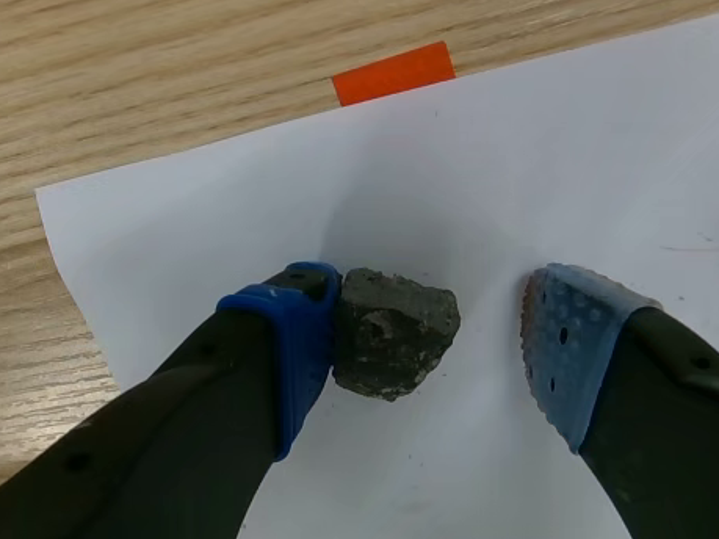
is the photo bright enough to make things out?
yes, it's lit well enough to see things clearly, with some soft shadows on the paper.

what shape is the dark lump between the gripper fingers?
it's an irregular, chunky shape with rough, angular edges.

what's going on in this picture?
a gripper with blue-tipped black fingers is positioned around a dark, rock-like chunk on a white sheet of paper, which lies on a wood-grain surface with a bit of orange tape or paper at its edge.

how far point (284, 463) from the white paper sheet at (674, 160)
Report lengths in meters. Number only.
0.097

